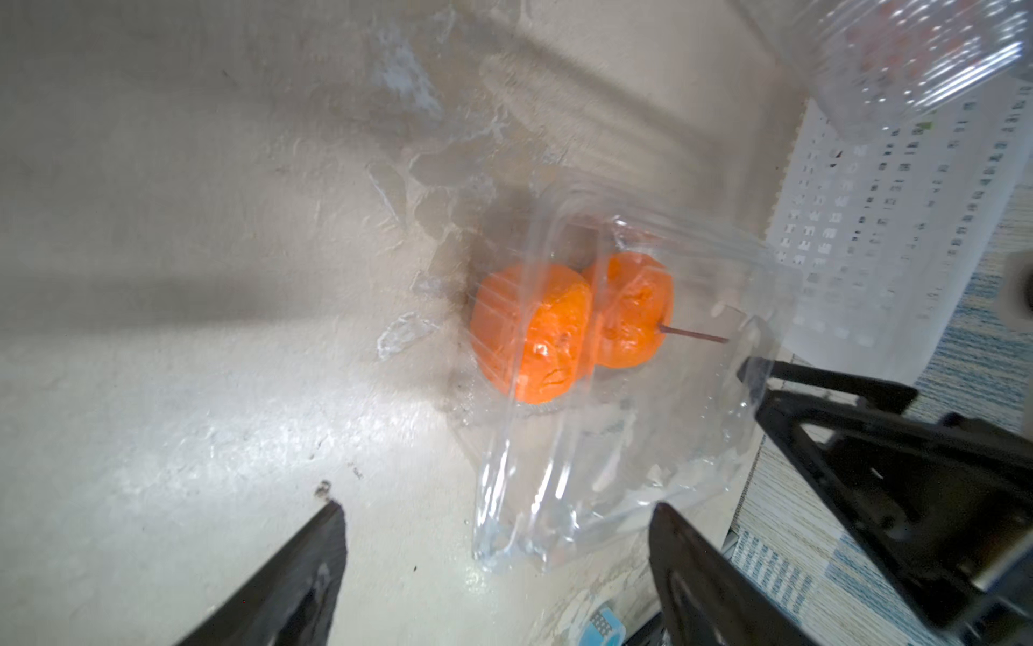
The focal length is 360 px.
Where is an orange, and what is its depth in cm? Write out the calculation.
Position in the image: (550, 353)
Edges: (471, 318), (583, 342)
Apparent size = √((583 - 471)² + (342 - 318)²) = 115 px
Actual size ≈ 5.0 cm
Distance from the camera = focal length × actual size / apparent size = 360 × 5.0 / 115 = 15.7 cm
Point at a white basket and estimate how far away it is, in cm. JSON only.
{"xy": [888, 209], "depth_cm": 23.2}
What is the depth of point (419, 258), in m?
0.14
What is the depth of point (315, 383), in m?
0.14
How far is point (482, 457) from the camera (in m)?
0.20
